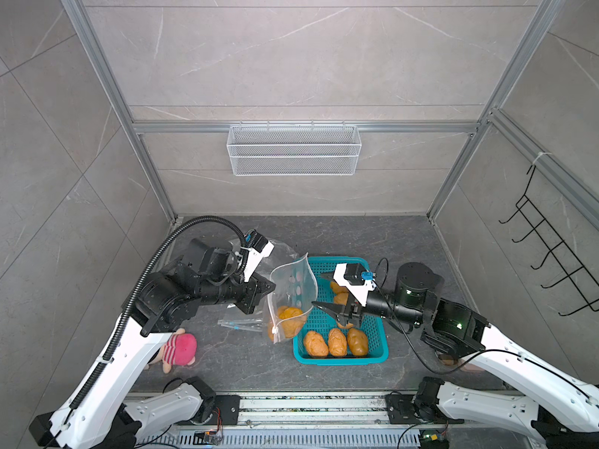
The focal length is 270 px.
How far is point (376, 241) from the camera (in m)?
1.148
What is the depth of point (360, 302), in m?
0.504
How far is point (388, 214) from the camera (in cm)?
125.0
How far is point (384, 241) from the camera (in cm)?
115.1
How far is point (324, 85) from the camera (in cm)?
84.5
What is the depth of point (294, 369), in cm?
82.6
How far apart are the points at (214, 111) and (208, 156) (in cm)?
18.4
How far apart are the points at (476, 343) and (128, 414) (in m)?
0.593
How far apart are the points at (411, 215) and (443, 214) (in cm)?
14.1
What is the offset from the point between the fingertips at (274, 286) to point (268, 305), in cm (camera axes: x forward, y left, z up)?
-0.2, 1.3, -4.1
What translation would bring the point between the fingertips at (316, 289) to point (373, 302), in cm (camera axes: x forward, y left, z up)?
-6.6, -10.0, -1.2
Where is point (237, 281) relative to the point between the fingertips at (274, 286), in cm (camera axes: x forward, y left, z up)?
-10.0, 6.2, 2.7
